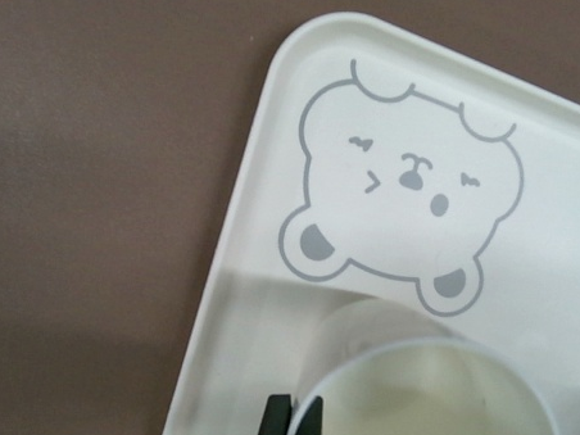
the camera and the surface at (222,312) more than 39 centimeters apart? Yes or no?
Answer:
no
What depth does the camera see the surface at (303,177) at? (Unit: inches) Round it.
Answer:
8 inches
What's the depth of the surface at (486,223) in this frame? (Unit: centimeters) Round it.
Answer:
21 centimeters
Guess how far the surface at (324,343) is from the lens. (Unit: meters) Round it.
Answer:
0.18 meters
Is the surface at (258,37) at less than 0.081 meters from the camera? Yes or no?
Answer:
no
